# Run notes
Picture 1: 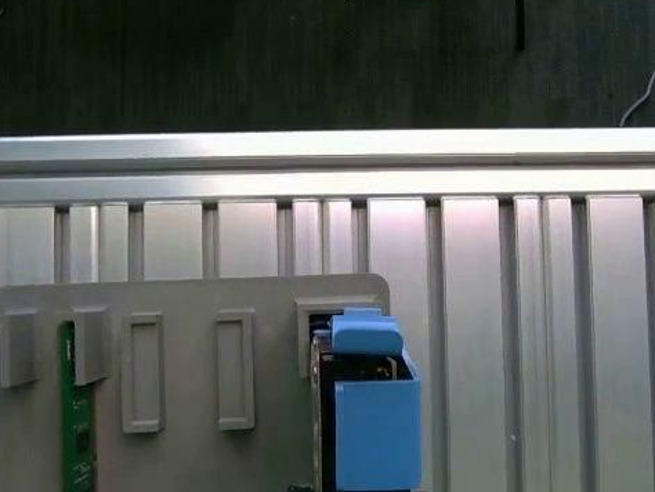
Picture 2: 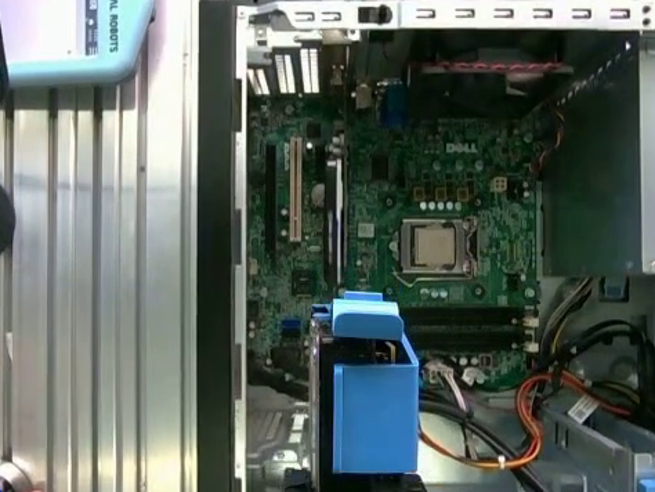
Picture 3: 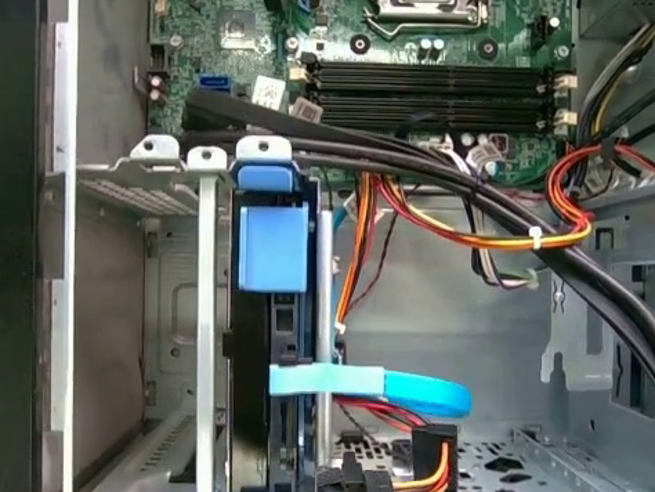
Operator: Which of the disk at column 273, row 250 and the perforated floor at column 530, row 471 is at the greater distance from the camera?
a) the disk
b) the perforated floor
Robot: b)
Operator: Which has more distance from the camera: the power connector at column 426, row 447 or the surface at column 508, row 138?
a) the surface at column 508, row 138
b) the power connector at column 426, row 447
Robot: a)
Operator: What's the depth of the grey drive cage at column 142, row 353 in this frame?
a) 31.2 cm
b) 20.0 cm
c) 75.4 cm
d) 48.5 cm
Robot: a)
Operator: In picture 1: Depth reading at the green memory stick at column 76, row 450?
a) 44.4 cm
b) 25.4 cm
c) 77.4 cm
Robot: b)
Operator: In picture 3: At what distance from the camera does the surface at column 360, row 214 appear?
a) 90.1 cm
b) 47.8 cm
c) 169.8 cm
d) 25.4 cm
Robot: d)
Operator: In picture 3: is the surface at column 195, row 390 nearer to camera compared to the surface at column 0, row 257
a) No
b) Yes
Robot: a)
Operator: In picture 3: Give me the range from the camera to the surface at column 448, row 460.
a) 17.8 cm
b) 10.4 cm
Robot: a)
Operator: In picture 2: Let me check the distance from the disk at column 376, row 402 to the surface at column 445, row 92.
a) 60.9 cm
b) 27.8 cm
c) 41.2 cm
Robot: b)
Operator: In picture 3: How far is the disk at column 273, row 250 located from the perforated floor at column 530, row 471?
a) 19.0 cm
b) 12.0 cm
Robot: a)
